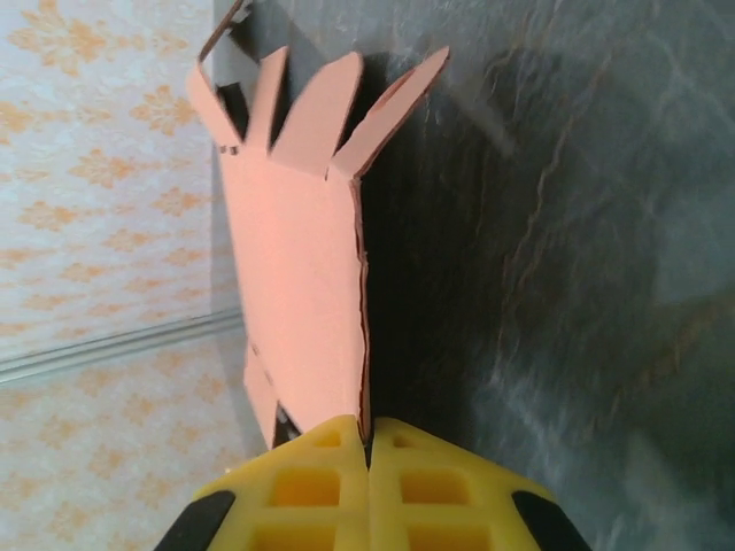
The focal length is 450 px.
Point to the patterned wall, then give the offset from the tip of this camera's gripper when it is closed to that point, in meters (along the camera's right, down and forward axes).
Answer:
[92,173], offset (-0.265, -0.128, 0.328)

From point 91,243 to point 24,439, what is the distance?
1.439ft

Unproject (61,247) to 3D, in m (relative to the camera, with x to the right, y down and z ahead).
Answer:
(-0.356, -0.028, 0.509)

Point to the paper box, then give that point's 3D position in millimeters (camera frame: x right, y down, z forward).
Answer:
(304,264), at (-29, -3, 196)

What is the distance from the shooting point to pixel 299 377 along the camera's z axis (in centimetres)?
23.2

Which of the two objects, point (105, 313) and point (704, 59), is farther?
point (105, 313)

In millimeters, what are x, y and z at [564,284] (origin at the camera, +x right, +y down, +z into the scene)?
(37, 2, 86)

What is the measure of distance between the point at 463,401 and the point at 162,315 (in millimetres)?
780

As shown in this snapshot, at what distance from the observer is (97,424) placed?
0.77 meters

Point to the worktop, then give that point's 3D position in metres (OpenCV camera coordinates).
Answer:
(574, 229), at (0.037, -0.008, 0.081)

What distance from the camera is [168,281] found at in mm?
682

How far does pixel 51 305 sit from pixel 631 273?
745 mm

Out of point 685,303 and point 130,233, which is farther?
point 130,233

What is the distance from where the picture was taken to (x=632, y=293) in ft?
0.24

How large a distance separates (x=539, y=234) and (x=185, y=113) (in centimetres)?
38.4

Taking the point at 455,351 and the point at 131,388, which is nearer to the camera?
the point at 455,351

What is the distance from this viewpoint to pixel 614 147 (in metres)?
0.07

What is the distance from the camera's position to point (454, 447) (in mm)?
77

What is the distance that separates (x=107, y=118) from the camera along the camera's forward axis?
1.210 feet

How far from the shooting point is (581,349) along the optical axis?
0.09 meters
